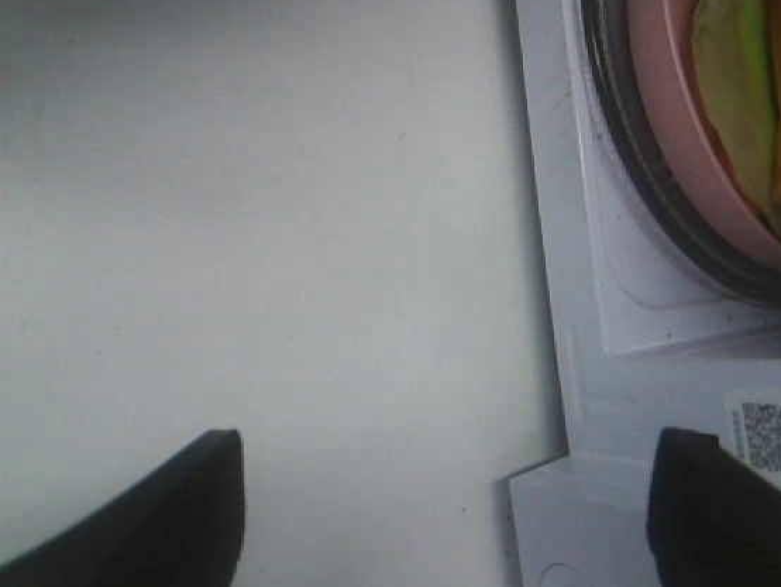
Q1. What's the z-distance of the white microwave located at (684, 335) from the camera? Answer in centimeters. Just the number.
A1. 31.3

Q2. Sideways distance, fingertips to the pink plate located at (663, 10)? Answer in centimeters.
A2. right by 8.0

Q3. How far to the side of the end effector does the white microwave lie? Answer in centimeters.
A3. right by 10.7

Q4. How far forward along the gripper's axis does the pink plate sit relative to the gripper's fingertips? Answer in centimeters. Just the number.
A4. 17.3

